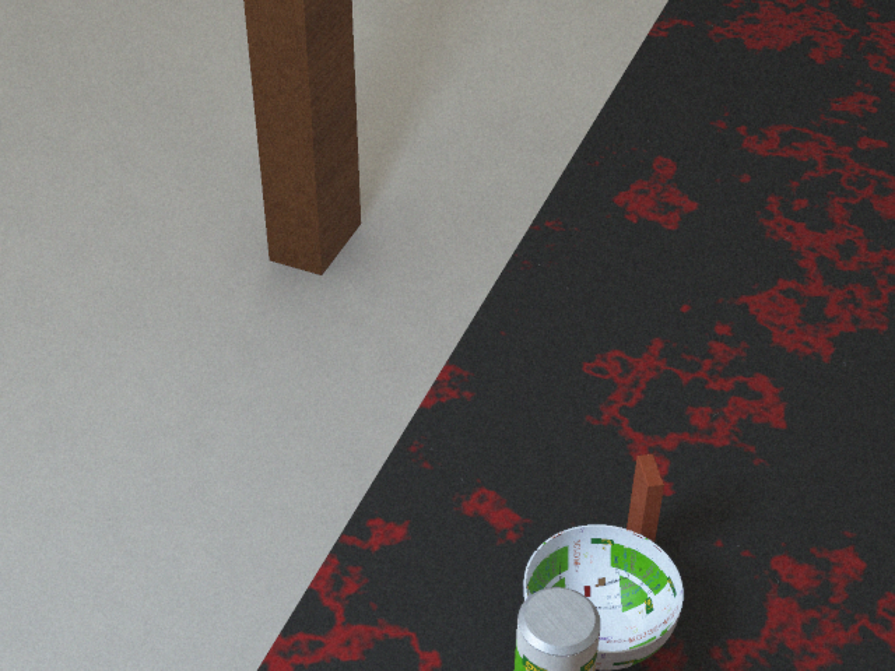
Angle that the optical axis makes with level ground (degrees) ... 43
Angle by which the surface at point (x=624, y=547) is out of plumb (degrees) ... 13
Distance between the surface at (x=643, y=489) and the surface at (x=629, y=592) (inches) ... 3.2
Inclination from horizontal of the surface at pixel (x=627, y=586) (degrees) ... 45
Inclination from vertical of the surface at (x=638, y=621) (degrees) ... 54
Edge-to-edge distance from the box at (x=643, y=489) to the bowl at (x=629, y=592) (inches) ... 0.6
